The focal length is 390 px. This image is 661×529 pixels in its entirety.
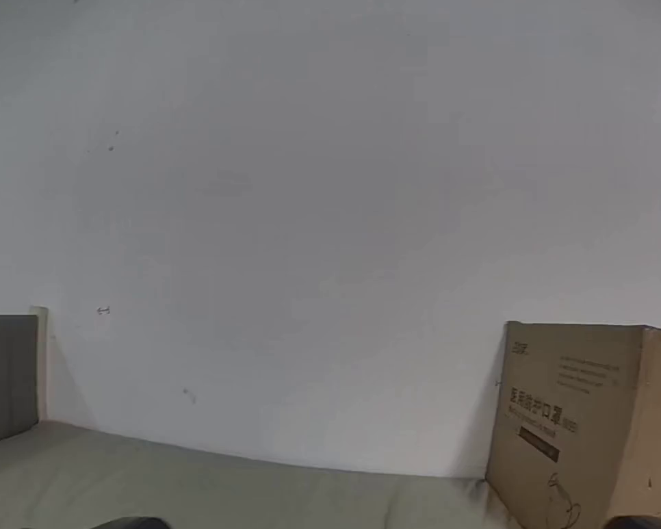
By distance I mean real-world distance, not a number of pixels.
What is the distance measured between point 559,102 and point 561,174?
0.28 metres

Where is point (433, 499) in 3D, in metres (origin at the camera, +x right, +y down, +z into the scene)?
(0.250, 0.585, 0.822)

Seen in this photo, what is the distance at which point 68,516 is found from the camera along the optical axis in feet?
1.77

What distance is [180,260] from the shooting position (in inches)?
44.43

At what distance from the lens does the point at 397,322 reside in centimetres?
106.8

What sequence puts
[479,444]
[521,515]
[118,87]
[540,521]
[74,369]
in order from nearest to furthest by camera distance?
[540,521] → [521,515] → [479,444] → [74,369] → [118,87]

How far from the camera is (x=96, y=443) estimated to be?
94.4cm

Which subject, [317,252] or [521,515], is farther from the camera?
[317,252]

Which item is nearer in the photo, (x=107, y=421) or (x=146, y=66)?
(x=107, y=421)

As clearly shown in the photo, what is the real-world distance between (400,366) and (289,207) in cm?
55.8

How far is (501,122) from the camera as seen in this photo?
3.695 ft

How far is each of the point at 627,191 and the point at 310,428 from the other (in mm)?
1297

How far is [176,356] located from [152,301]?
18.3 cm

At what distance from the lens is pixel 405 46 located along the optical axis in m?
1.19

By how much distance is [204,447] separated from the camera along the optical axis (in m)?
1.04

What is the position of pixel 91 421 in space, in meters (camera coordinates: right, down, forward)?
(-0.816, 0.469, 1.075)

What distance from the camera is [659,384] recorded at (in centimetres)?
44.2

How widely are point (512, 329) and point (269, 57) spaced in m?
1.16

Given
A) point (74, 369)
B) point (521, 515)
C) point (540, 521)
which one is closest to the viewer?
point (540, 521)

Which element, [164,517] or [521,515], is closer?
[164,517]

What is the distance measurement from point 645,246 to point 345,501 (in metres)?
1.24

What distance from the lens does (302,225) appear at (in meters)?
1.12

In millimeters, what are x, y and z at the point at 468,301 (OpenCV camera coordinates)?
(395, 99, 1064)
